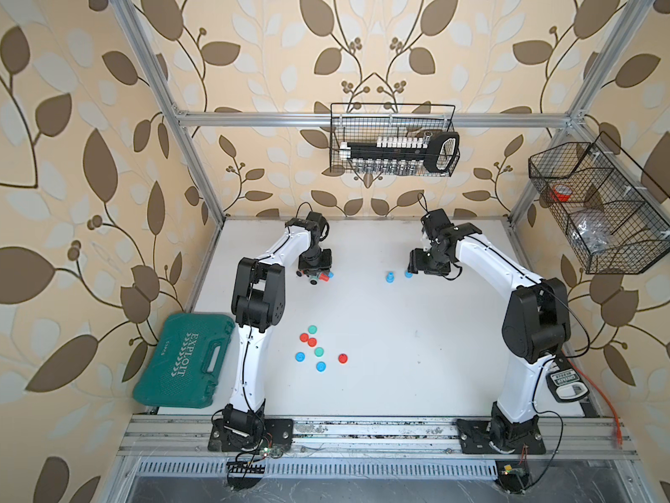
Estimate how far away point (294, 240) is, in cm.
71.4
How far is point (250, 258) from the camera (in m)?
0.628
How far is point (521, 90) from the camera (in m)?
0.873
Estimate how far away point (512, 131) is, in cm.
97.8
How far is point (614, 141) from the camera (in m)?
0.767
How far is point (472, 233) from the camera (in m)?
0.671
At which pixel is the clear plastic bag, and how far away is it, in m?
(596, 240), 0.723 m
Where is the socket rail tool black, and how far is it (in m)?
(436, 152), 0.851 m
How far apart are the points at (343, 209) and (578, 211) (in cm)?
76.8
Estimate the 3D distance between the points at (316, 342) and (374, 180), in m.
0.600
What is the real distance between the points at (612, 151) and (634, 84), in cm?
15.4
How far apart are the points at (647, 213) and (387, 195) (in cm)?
73.1
